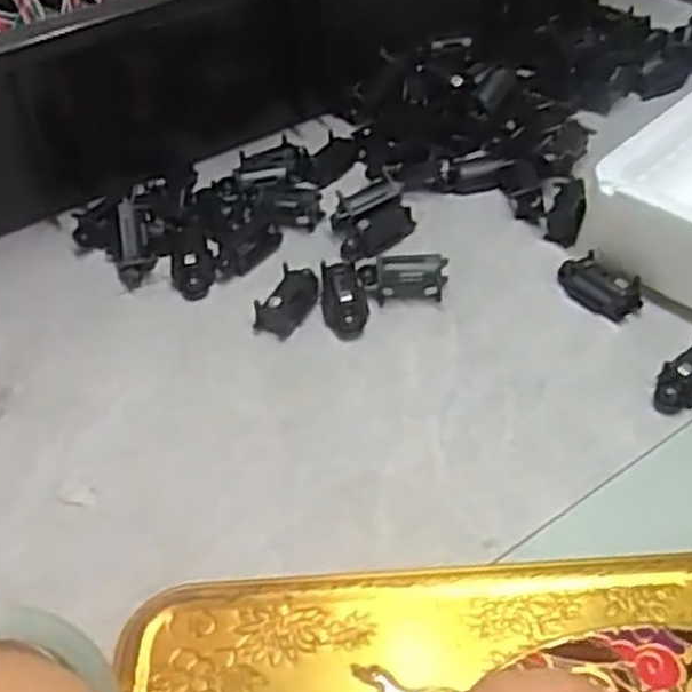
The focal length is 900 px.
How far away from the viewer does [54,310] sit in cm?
38.5

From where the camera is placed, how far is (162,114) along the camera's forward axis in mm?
463

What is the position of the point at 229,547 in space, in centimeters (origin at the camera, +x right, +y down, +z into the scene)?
(-3.7, 6.4, 29.0)

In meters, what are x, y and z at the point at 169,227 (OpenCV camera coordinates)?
(-0.078, -0.053, 0.400)

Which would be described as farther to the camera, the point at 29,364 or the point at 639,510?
the point at 29,364

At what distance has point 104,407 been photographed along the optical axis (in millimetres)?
343

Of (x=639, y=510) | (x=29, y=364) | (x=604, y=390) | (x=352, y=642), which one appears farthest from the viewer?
(x=29, y=364)

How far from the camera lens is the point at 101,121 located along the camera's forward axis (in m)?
0.46

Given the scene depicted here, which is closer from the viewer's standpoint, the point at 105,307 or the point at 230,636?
the point at 230,636

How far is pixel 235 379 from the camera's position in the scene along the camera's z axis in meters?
0.34

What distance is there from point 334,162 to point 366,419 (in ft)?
0.53

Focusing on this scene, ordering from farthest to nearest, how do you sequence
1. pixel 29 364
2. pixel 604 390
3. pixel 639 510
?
pixel 29 364 → pixel 604 390 → pixel 639 510

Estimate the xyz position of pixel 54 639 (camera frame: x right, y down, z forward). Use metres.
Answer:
(-0.067, 0.068, 0.215)

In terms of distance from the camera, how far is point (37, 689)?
20.5 centimetres

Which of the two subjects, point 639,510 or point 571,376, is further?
point 571,376

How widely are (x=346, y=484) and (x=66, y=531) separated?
92 millimetres

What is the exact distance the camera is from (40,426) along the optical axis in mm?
339

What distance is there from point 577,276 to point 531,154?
2.80 inches

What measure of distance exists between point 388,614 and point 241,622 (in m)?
0.04

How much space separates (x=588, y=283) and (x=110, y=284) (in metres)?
0.20

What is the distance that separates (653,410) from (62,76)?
0.31 meters

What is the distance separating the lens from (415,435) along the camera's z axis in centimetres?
31.8

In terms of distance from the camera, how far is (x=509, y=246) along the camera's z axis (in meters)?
0.39
